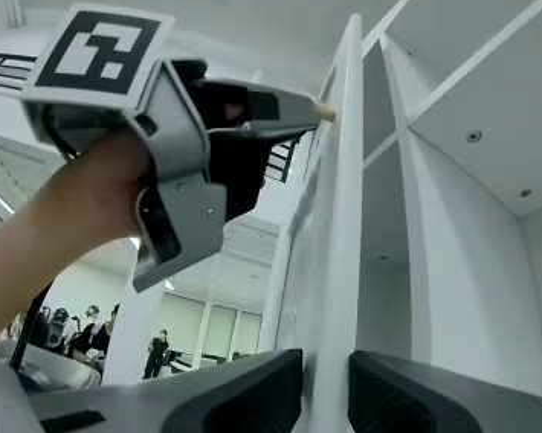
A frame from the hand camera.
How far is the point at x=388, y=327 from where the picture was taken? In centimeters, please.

~38.2 centimeters

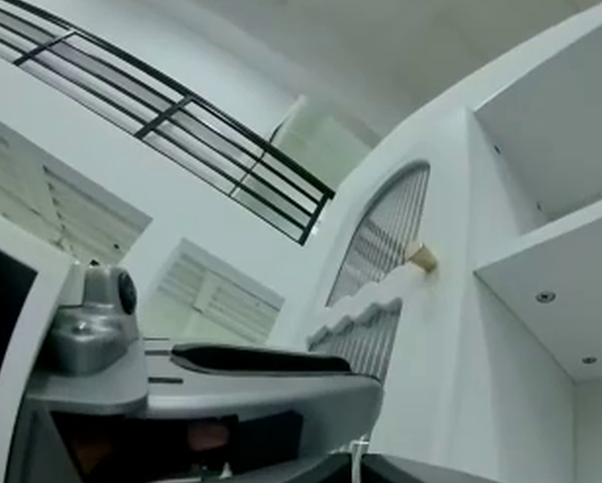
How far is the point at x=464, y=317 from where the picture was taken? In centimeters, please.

~17.0 centimeters

